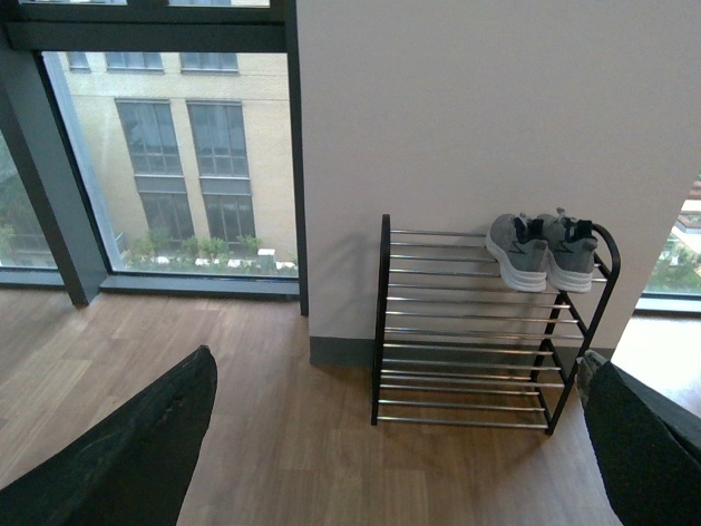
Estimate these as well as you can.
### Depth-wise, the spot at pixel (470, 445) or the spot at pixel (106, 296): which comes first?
The spot at pixel (470, 445) is closer to the camera.

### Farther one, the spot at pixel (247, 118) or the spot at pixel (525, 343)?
The more distant is the spot at pixel (247, 118).

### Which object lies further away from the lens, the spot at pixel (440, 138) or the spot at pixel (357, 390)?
The spot at pixel (357, 390), I'd say.

